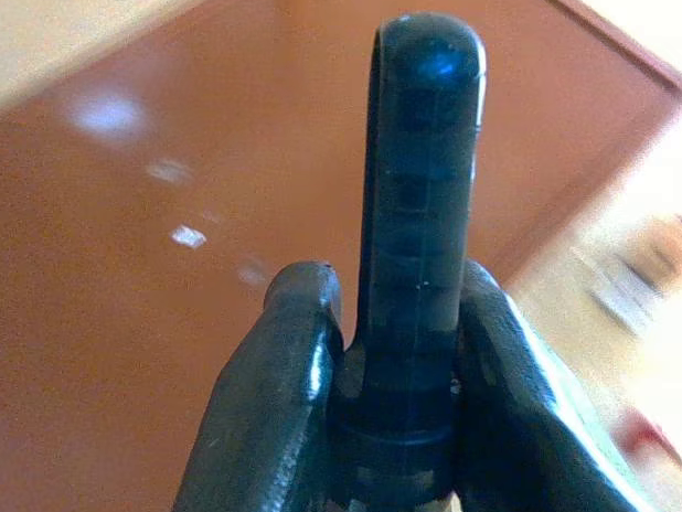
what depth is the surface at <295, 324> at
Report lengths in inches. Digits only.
3
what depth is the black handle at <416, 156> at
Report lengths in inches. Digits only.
2
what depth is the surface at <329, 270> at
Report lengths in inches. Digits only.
4
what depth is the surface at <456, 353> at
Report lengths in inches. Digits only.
3
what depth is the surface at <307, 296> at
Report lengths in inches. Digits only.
3
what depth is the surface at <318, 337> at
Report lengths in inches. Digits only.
3
